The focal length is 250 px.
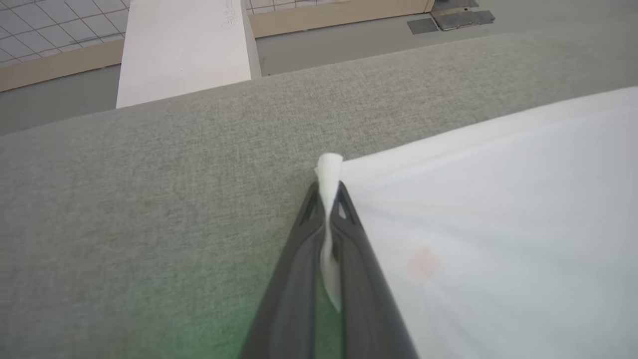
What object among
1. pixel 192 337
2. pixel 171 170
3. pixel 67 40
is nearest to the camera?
pixel 192 337

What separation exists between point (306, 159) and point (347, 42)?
1.966ft

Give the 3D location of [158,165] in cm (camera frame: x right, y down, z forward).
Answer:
(-6.9, -0.1, 10.3)

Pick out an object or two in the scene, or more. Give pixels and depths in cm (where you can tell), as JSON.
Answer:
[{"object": "grey worktop", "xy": [150, 199], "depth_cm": 9.6}, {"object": "white box", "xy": [184, 50]}]

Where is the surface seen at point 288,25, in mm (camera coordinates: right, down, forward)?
(-75, -358, 599)

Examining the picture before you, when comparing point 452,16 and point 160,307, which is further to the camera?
point 452,16

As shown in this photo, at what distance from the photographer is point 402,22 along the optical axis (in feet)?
2.05

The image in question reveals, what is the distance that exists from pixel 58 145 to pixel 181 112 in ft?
0.21

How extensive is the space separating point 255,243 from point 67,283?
0.07 meters

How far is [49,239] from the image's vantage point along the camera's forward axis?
0.09 metres

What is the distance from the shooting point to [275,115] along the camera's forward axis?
0.11 m

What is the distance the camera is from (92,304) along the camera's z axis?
81mm

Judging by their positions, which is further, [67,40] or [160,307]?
[67,40]

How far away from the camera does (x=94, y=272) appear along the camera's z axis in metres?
0.09

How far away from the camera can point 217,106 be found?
114 millimetres

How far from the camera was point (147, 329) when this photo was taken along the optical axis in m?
0.08

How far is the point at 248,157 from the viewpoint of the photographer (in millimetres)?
102

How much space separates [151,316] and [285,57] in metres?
0.61
